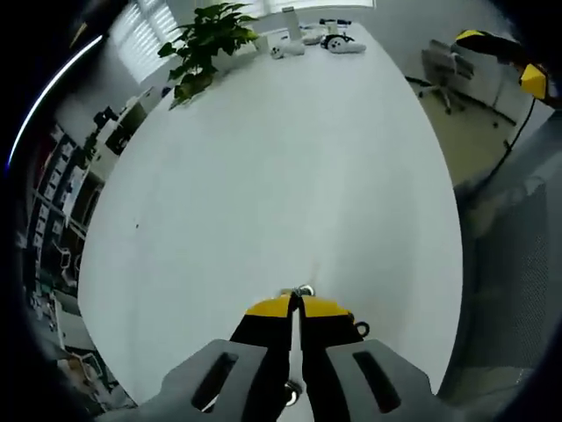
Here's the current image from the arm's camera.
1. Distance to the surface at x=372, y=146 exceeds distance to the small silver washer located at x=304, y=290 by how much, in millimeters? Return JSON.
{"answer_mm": 65}
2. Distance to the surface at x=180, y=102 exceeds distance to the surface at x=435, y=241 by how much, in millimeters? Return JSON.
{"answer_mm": 328}
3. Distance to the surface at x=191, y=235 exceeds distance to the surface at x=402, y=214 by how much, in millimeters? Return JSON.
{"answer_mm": 61}
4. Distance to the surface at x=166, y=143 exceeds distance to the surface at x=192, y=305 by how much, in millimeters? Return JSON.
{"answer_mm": 213}
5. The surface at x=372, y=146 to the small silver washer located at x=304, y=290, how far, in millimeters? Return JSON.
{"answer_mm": 228}
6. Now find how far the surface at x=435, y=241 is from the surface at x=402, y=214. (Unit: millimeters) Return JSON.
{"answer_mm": 58}
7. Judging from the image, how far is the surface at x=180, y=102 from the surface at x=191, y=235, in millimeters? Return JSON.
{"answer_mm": 573}
